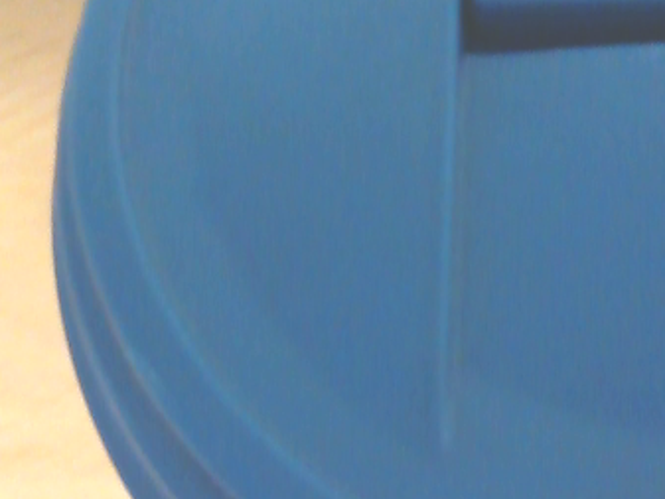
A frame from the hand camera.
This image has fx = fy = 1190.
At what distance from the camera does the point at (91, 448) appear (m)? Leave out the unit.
0.440
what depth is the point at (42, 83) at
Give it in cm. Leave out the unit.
49.9
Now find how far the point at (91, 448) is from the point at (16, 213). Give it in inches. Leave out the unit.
4.0
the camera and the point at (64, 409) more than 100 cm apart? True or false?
false
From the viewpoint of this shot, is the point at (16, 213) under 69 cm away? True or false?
true
